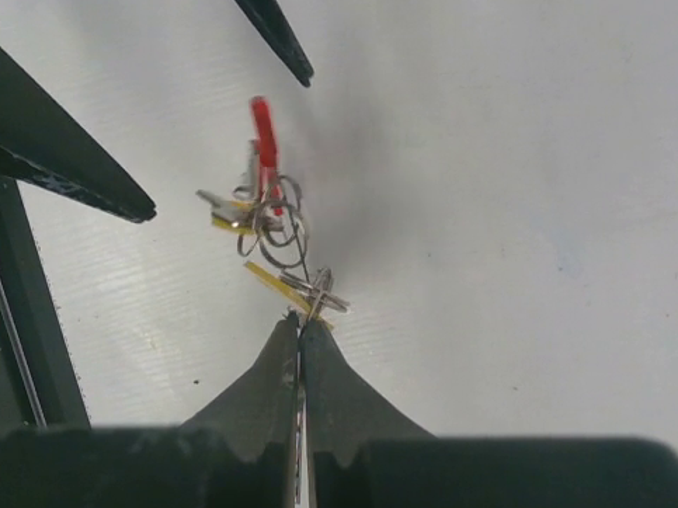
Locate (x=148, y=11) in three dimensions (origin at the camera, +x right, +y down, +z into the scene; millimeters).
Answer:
(-107, -136, 299)

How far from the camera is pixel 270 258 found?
319 mm

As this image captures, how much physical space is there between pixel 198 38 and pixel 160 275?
137 mm

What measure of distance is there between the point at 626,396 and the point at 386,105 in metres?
0.24

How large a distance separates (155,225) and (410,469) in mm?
305

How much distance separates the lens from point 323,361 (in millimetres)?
109

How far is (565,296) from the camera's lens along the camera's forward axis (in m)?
0.34

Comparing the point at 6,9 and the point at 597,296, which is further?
the point at 597,296

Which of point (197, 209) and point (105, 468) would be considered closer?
point (105, 468)

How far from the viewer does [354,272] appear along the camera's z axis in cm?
32.5

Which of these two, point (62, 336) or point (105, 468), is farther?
point (62, 336)

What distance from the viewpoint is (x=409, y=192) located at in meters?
0.32

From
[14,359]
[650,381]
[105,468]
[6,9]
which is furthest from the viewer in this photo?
[650,381]

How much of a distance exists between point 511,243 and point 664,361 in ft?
0.41

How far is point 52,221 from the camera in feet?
1.01

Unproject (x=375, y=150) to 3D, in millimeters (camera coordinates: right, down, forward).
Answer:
(20, -60, 317)

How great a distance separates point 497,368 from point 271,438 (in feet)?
0.96

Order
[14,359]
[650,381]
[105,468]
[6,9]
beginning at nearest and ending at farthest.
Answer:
[105,468]
[6,9]
[14,359]
[650,381]

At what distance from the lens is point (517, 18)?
1.033ft

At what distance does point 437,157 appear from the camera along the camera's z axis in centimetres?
32.1

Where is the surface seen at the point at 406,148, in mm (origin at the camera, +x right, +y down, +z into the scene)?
(38, -62, 318)

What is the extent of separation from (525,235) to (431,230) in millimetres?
57

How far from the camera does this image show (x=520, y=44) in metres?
0.32
